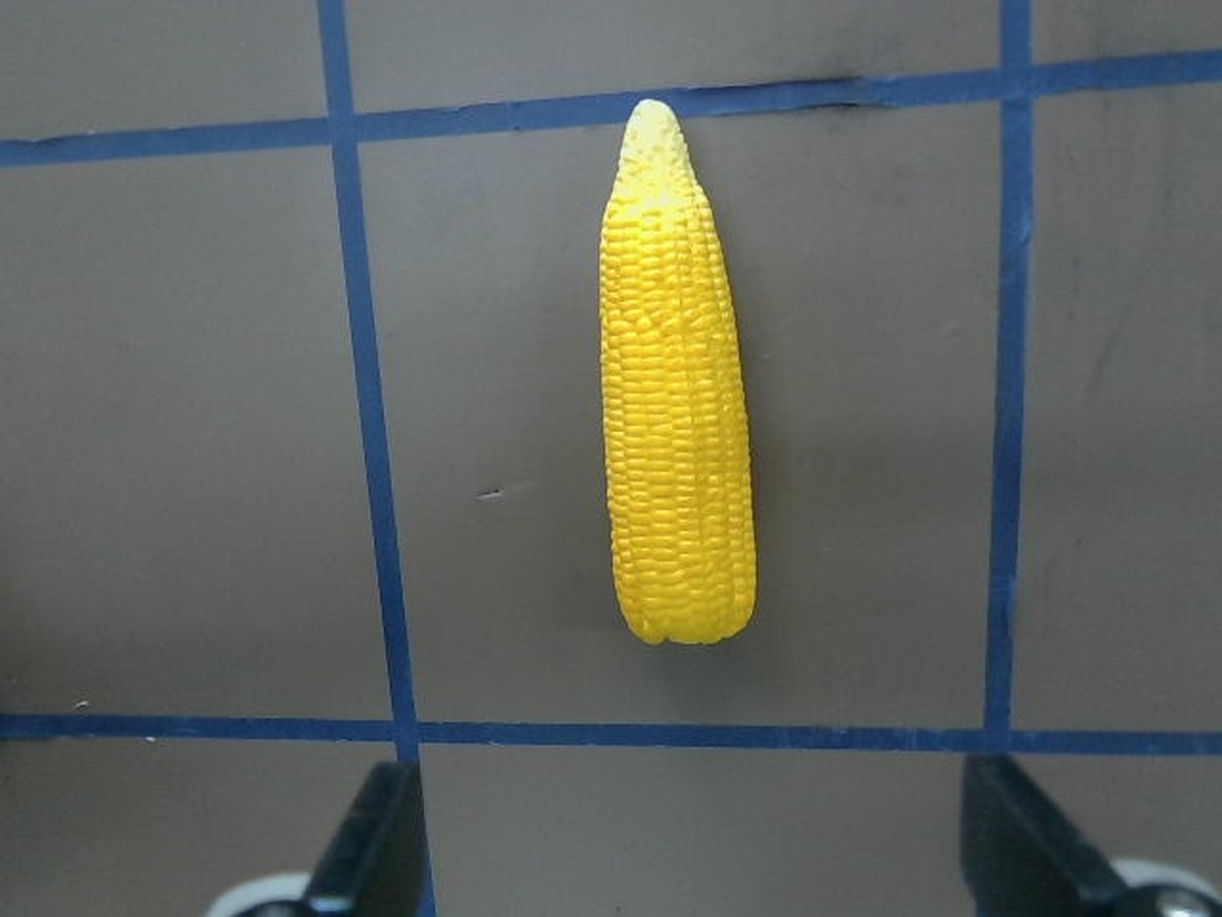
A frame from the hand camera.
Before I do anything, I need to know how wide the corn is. Approximately 1.8 in.
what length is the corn Approximately 7.2 in.
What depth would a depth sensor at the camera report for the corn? Approximately 11.3 in.
